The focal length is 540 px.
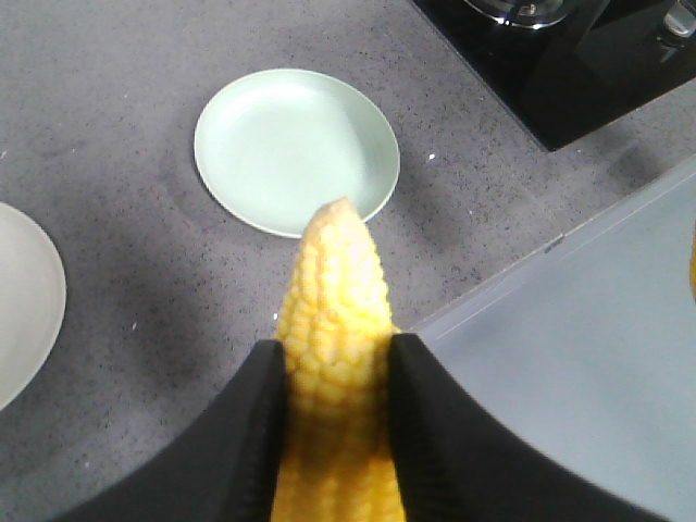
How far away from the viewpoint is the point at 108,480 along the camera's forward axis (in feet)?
1.151

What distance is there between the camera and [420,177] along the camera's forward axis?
507 millimetres

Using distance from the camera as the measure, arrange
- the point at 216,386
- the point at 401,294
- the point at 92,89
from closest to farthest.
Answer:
the point at 216,386
the point at 401,294
the point at 92,89

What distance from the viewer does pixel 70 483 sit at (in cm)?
34.7

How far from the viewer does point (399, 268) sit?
18.04 inches

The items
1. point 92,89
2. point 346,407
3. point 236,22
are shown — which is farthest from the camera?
point 236,22

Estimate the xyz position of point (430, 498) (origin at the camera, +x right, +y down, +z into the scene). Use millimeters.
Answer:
(14, 39, 81)

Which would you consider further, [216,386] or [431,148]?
[431,148]

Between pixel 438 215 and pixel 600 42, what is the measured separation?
32.9 centimetres

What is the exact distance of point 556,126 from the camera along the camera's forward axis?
560mm

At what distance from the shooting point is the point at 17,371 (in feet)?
1.203

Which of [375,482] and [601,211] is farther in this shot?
[601,211]

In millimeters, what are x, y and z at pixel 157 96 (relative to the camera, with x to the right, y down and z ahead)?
(-170, -134, 508)

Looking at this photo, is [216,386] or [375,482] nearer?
[375,482]

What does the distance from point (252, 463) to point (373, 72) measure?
536mm

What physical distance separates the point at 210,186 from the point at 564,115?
378 mm

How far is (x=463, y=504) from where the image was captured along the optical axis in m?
0.062

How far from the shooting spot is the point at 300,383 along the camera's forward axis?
0.110m

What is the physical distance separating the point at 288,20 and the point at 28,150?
294mm

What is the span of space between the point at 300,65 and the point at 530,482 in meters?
0.536

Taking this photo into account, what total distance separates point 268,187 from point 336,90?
0.421ft

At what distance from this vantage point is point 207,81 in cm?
52.5

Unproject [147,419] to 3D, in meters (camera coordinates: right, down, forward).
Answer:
(-0.132, 0.127, 0.373)
